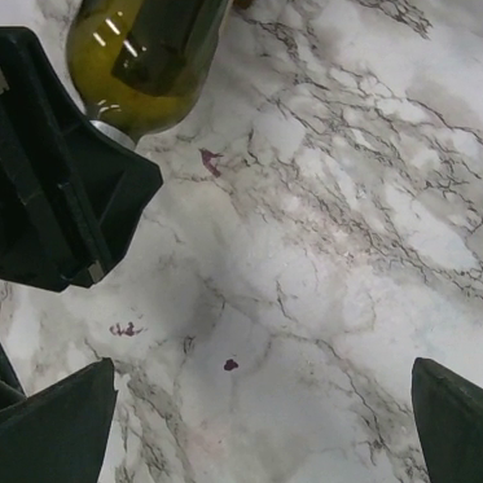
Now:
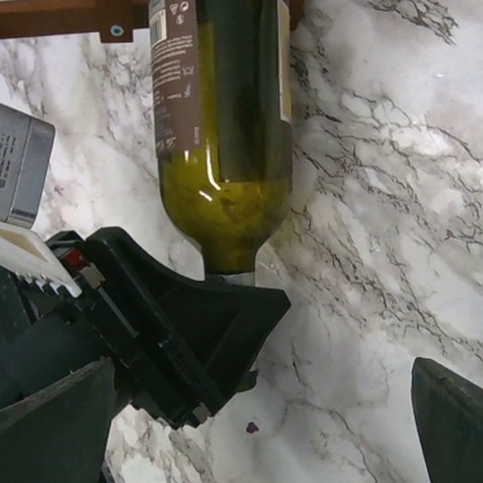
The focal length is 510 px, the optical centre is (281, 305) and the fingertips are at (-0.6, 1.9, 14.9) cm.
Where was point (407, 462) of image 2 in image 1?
[393, 380]
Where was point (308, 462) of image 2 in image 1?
[293, 392]
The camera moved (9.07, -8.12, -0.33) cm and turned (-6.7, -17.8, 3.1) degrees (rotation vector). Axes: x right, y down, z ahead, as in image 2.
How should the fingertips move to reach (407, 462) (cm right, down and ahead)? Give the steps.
Same point in image 1: (393, 380)
Lens distortion: small
Without the rotation = (393, 380) rotated by (6.7, 17.8, -3.1) degrees = (578, 314)
Shift in x = 578 − 407 = 171 px
Pixels from centre = 578 − 281 = 297 px
Depth = (focal length × move right − pixels from centre × move ahead) / shift = (510 × 9.07 − 297 × (-0.33)) / 171 = (4625.7 − (-98.01)) / 171 = 4723.71 / 171 = 27.6 cm
Right of the camera = (x − centre x) × depth / focal length = (407 − 281) × 27.6 / 510 = 6.8 cm
Down from the camera = (y − centre y) × depth / focal length = (462 − 305) × 27.6 / 510 = 8.5 cm
From the fingertips = (right, down, depth) − fingertips = (6.8, 8.5, 27.6) − (-0.6, 1.9, 14.9) = (7.4, 6.6, 12.7) cm
Between the fingers? no
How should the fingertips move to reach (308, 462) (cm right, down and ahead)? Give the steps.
Same point in image 1: (293, 392)
Lens distortion: small
Without the rotation = (293, 392) rotated by (6.7, 17.8, -3.1) degrees = (460, 329)
Shift in x = 460 − 308 = 152 px
Pixels from centre = 460 − 281 = 179 px
Depth = (focal length × move right − pixels from centre × move ahead) / shift = (510 × 9.07 − 179 × (-0.33)) / 152 = (4625.7 − (-59.07)) / 152 = 4684.77 / 152 = 30.8 cm
Right of the camera = (x − centre x) × depth / focal length = (308 − 281) × 30.8 / 510 = 1.6 cm
Down from the camera = (y − centre y) × depth / focal length = (462 − 305) × 30.8 / 510 = 9.5 cm
From the fingertips = (right, down, depth) − fingertips = (1.6, 9.5, 30.8) − (-0.6, 1.9, 14.9) = (2.2, 7.6, 15.9) cm
Between the fingers? no
